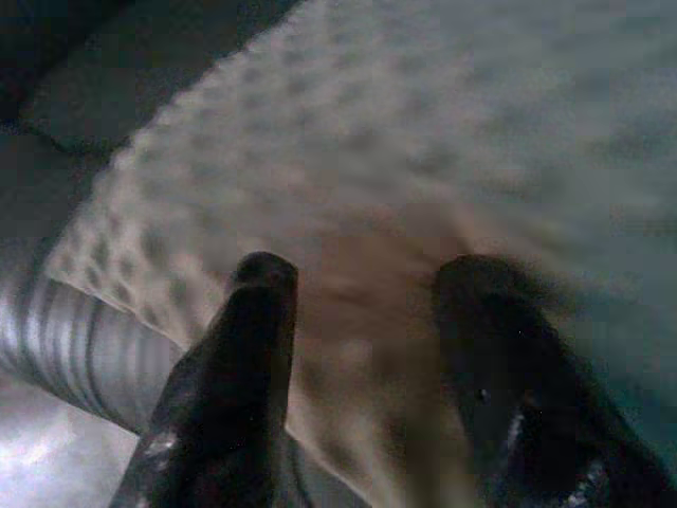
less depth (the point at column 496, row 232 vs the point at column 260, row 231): The point at column 496, row 232.
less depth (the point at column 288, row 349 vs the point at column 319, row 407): The point at column 288, row 349.
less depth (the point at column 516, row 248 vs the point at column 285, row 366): The point at column 285, row 366.
